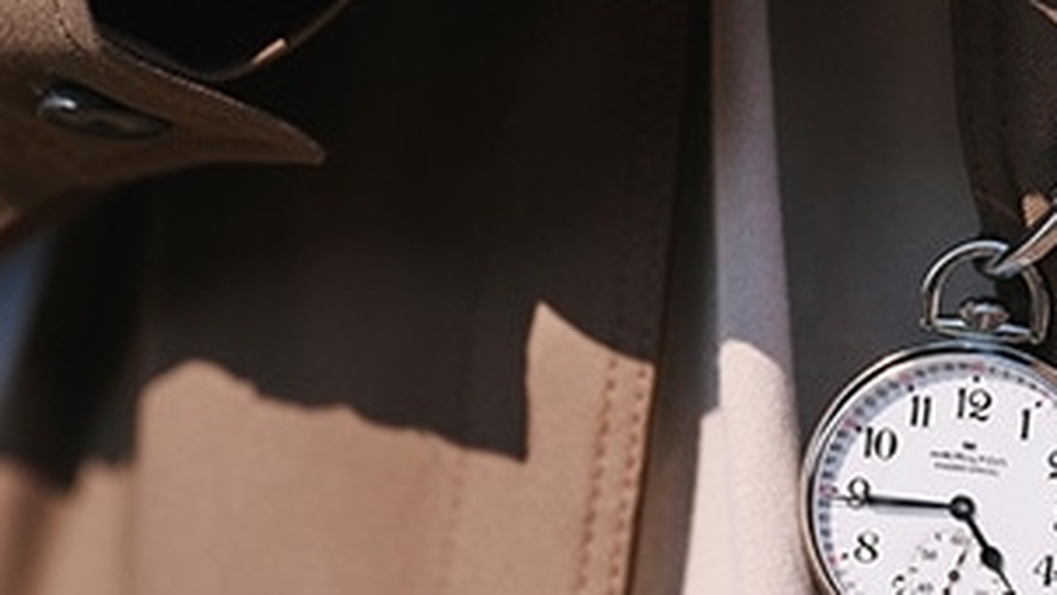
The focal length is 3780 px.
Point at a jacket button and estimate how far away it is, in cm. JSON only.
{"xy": [96, 113], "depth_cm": 57.4}
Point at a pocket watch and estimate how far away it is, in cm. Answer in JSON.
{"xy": [967, 488], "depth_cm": 53.6}
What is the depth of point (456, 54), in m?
0.598
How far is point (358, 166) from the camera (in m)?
0.611
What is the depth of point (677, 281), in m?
0.578
